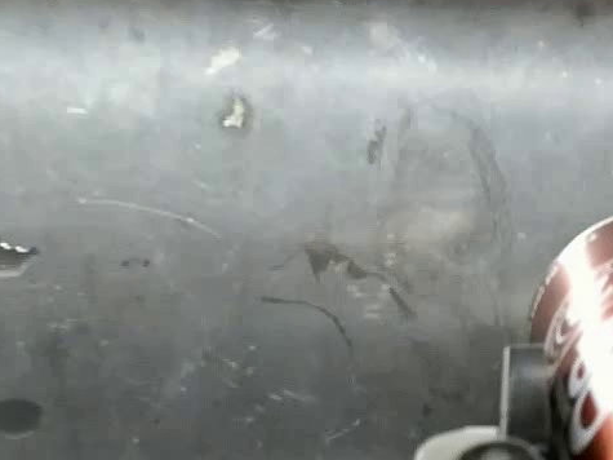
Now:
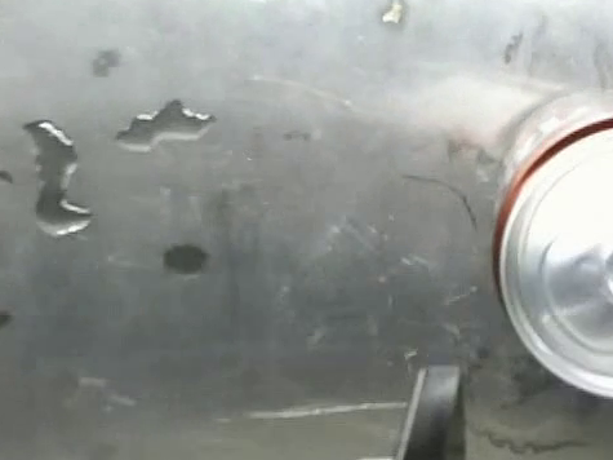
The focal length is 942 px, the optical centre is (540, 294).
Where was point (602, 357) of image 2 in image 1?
out of view
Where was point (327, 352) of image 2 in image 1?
out of view
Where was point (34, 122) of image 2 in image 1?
out of view
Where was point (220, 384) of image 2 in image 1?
out of view
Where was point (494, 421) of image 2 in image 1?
out of view
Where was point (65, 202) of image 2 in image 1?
out of view
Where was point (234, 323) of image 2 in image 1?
out of view
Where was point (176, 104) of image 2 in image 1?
out of view
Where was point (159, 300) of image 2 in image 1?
out of view
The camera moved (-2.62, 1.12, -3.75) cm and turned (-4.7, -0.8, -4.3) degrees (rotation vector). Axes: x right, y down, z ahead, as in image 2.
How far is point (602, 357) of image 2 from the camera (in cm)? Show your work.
Match in image 1: out of view, so can't triangulate
Depth by eye: about 18.6 cm
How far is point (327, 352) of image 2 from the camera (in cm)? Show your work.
Match in image 1: out of view, so can't triangulate
Depth by eye: about 29.2 cm
